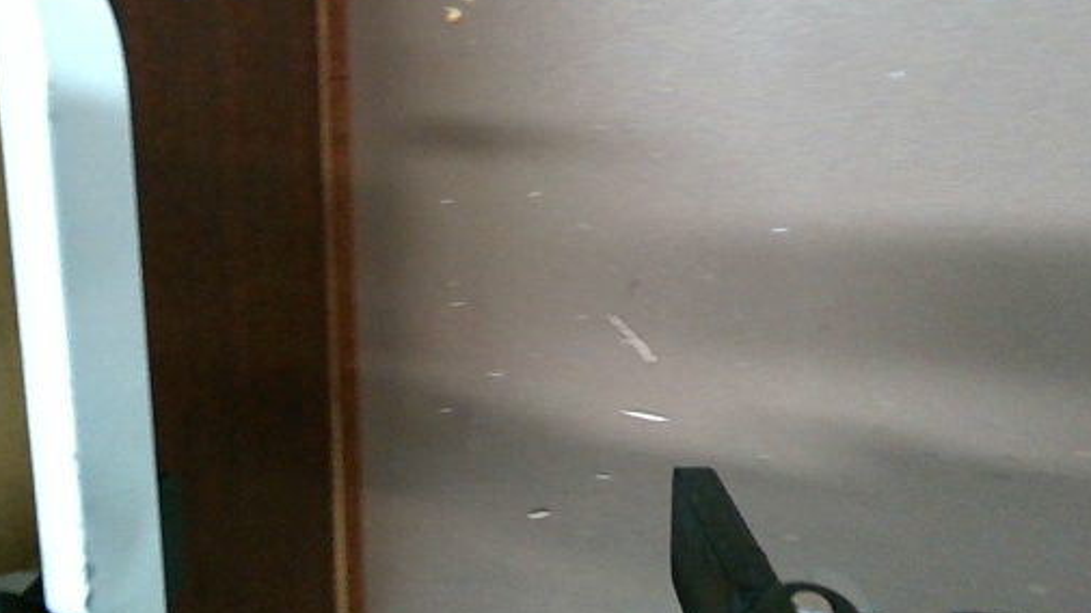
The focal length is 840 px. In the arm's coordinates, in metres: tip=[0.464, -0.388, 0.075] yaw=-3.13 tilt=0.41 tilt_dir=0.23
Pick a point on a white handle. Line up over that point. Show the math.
White handle: at (39, 7)
Where the gripper would land: (564, 347)
Error right in the image ≈ -0.022 m
Error up in the image ≈ 0.094 m
Image right, in the arm's axes = (cos(yaw), sin(yaw)) = (cos(-3.13), sin(-3.13)) = (-1.000, -0.012)
Image up, in the arm's axes = (-sin(yaw), cos(yaw)) = (0.012, -1.000)
Move = error right · image right + error up · image up = -0.022 · (-1.000, -0.012) + 0.094 · (0.012, -1.000) = (0.023, -0.094) m
Goal = tip + move = (0.464, -0.388) + (0.023, -0.094) = (0.487, -0.482) m
Length of the move = √(0.023² + (-0.094)²) = 0.097 m
Lined up to begin with (within 0.02 m)? 0.097 ≥ 0.02, so no
